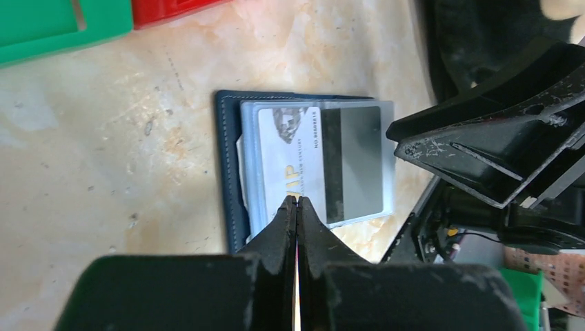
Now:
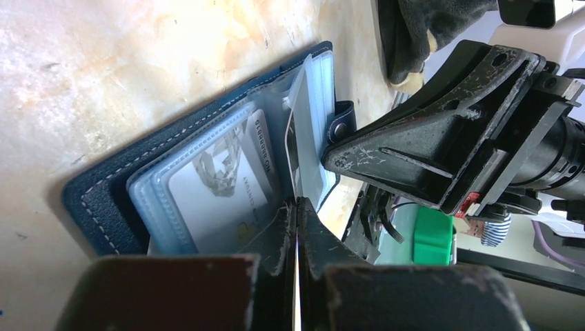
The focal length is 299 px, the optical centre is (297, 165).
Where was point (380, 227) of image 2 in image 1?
[431, 249]
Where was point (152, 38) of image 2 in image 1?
[274, 73]
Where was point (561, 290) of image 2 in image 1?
out of view
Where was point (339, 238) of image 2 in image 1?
[388, 243]
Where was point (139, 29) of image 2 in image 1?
[269, 69]
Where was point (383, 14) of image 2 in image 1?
[433, 72]
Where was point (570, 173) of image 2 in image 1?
out of view
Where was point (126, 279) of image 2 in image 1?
on the gripper
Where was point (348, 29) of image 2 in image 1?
[397, 80]
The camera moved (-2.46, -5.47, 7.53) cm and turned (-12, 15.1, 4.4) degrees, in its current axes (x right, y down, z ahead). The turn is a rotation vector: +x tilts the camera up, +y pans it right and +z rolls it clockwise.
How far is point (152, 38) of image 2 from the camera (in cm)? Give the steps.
Match in image 1: (274, 73)
Lens distortion: small
Corrected for the turn = (274, 73) rotated by (12, -15.1, -4.4) degrees = (173, -5)
Parallax in y = -5 - 38 = -43 px
Pixels from centre = -5 - 165 = -170 px
Depth = (focal length * move down - pixels from centre * move ahead) / parallax = (299 * (-5.47) - (-170) * 7.53) / (-43) = (-1635.53 - (-1280.1)) / (-43) = -355.43 / (-43) = 8.3 cm
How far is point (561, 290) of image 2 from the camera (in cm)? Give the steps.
Match in image 1: out of view, so can't triangulate
Depth ≈ 338.7 cm
